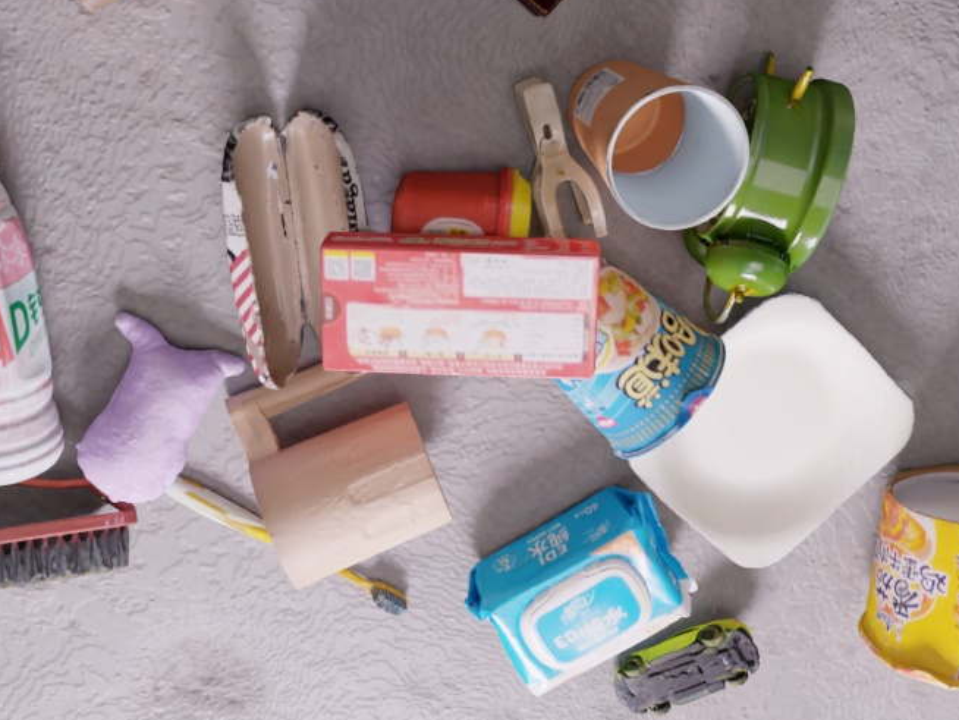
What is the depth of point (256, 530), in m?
0.858
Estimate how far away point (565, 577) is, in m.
0.858
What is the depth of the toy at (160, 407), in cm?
80.2
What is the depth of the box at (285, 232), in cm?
77.6
